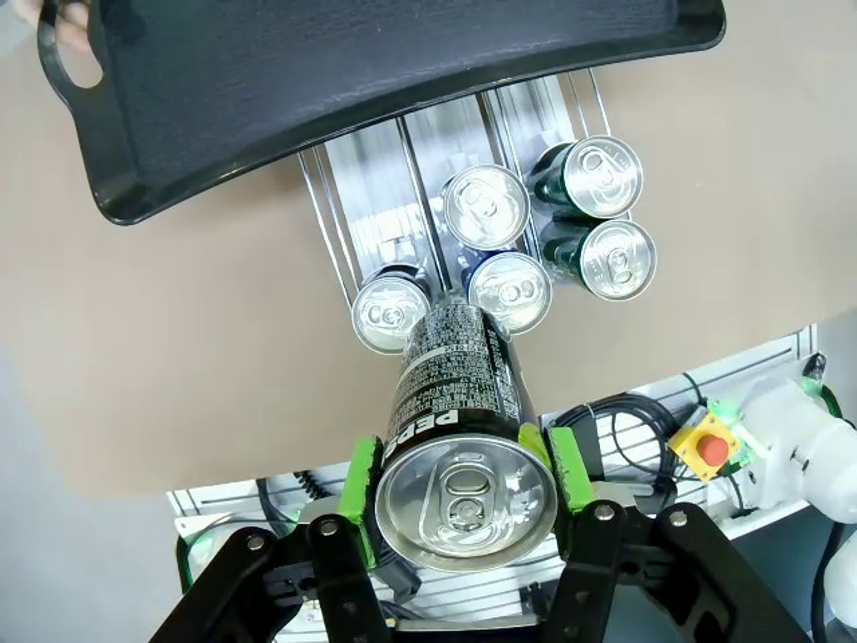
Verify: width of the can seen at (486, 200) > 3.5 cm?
yes
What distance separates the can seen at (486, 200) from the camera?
28.1 cm
